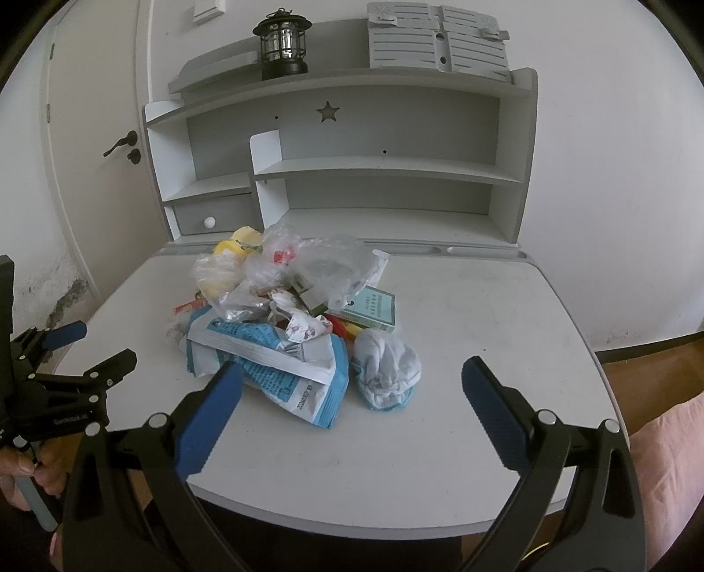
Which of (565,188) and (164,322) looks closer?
(164,322)

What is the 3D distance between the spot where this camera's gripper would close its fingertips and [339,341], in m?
0.11

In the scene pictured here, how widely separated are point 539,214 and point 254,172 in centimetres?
68.4

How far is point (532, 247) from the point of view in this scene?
0.63 metres

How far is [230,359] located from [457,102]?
0.58m

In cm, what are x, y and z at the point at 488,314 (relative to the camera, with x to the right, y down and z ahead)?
(16.8, 3.2, 30.3)

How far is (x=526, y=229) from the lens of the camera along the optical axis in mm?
605

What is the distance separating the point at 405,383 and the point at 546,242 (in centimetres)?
67.9

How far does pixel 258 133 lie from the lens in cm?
51.2

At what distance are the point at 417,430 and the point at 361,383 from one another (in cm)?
6.3

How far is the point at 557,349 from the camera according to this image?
0.24 m

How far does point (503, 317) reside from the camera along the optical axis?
29.7 cm

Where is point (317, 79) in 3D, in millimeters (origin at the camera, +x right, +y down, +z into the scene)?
(-56, -333, 334)

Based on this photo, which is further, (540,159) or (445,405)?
(540,159)

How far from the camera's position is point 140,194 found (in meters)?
0.66

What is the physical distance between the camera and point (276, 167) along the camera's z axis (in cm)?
47.0

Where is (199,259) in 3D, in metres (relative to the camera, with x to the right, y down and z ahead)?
(-0.158, -0.030, 0.248)

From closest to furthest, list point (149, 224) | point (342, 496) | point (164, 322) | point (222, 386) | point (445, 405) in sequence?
point (222, 386) → point (342, 496) → point (445, 405) → point (164, 322) → point (149, 224)

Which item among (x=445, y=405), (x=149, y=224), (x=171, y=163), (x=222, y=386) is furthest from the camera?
(x=149, y=224)

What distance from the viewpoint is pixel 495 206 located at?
515mm

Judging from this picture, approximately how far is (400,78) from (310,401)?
0.47 metres

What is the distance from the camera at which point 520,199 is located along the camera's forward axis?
399mm

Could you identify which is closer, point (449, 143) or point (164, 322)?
point (164, 322)

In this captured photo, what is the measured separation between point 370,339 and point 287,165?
39.9 cm

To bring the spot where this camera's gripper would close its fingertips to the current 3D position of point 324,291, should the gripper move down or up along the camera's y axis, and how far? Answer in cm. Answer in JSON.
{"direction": "up", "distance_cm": 3.4}

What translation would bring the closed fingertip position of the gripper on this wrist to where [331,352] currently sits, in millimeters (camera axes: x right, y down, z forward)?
(-18, 17, 94)

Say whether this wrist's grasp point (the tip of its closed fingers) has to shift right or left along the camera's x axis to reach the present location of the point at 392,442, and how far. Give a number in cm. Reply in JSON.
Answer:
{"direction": "right", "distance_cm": 3.1}
